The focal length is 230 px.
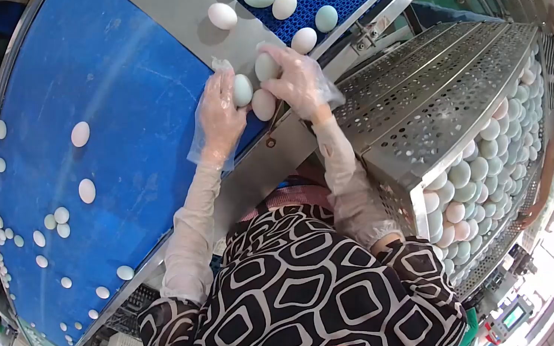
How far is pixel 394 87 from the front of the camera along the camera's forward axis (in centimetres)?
47.5

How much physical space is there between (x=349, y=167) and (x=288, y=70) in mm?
185

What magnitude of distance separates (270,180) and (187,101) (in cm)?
24.8

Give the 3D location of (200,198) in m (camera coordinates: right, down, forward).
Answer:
(-0.132, 0.046, 0.380)

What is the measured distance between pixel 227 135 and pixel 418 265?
1.157ft

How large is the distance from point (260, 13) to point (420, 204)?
45.6cm

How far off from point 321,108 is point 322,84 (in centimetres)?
4.2

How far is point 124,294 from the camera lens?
0.59 m

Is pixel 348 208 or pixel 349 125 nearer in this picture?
pixel 348 208

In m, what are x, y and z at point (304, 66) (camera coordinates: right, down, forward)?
(0.045, -0.168, 0.335)

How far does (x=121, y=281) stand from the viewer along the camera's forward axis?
22.81 inches

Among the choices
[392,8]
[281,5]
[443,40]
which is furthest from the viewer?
[443,40]

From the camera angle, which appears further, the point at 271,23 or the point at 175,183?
the point at 175,183

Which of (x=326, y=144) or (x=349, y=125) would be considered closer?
(x=326, y=144)

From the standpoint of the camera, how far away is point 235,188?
1.620 ft

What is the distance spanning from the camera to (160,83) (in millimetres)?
384

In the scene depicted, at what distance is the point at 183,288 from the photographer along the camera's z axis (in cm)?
27.9

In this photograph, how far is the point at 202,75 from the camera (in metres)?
0.40

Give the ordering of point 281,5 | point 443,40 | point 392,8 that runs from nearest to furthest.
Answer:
1. point 281,5
2. point 392,8
3. point 443,40

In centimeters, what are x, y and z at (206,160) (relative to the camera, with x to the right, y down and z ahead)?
(-12.0, -2.1, 38.1)

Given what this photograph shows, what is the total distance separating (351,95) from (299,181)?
0.912 feet

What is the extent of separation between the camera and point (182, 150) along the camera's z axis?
1.483ft

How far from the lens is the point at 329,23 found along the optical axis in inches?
15.19
